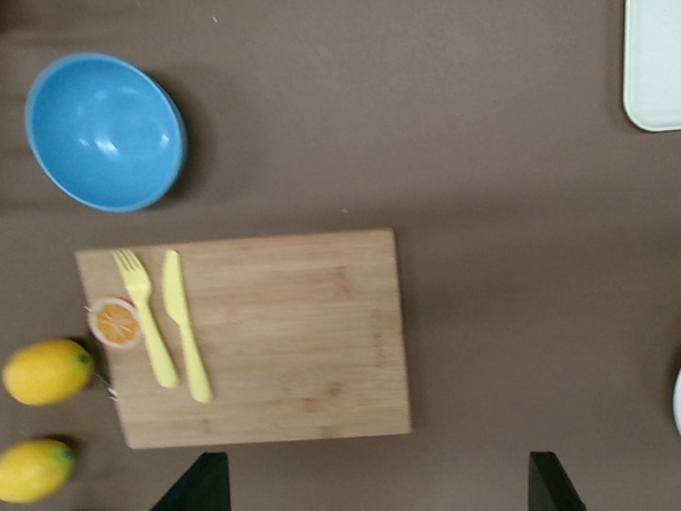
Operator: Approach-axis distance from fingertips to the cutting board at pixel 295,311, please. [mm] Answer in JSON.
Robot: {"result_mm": 375}
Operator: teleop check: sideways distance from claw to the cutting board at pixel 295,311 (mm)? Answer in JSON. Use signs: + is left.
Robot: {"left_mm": 114}
